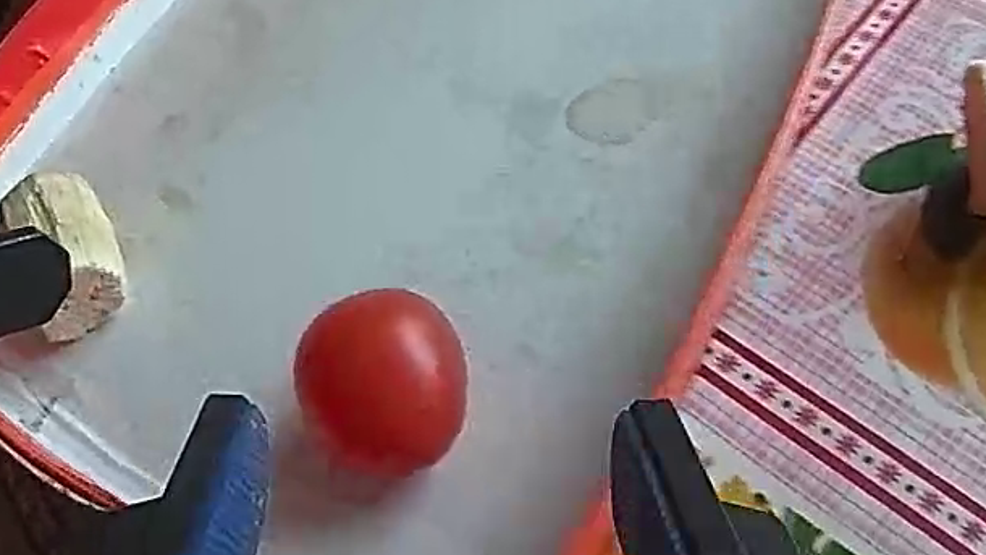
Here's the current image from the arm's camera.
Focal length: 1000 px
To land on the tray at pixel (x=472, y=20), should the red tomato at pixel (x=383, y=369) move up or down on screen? Up
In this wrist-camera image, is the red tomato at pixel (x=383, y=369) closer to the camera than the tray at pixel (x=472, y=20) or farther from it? Closer
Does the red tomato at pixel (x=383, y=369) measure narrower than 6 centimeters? Yes
